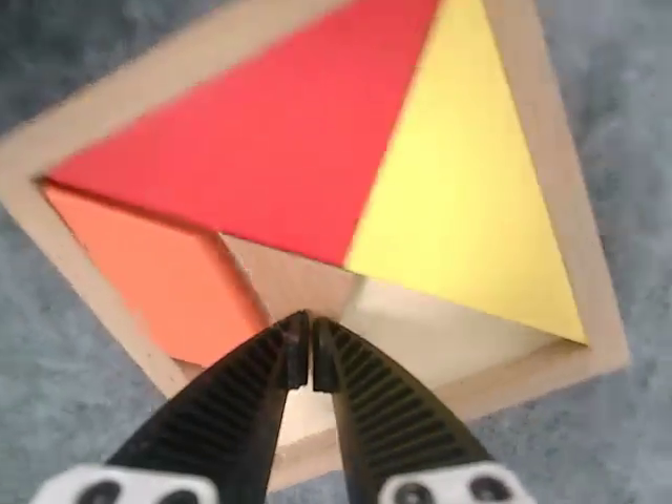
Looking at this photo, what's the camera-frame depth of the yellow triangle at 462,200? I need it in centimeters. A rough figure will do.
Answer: 11 centimeters
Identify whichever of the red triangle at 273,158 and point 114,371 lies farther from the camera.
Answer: Point 114,371
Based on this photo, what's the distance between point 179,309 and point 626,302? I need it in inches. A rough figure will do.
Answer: 5 inches
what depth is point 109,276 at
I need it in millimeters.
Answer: 117 millimeters
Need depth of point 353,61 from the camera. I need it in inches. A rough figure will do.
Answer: 4 inches
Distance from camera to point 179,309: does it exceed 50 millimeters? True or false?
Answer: True
